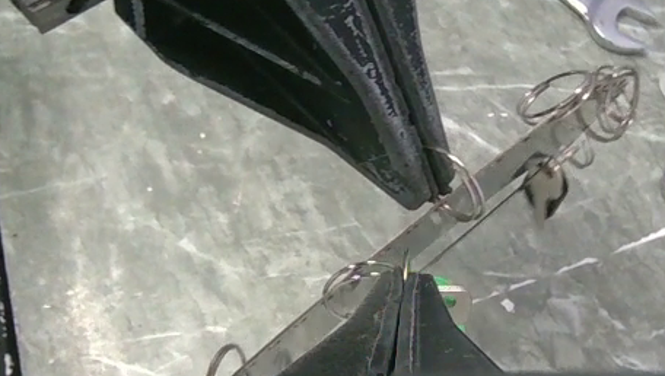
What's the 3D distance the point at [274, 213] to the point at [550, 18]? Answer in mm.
approx. 236 mm
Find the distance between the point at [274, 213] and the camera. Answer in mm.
approx. 379 mm
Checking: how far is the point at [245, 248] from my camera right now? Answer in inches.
approx. 14.6 in
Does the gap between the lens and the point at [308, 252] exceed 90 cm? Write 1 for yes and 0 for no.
0
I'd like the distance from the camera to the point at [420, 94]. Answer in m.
approx. 0.145 m
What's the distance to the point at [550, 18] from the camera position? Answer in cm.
approx. 43.2 cm
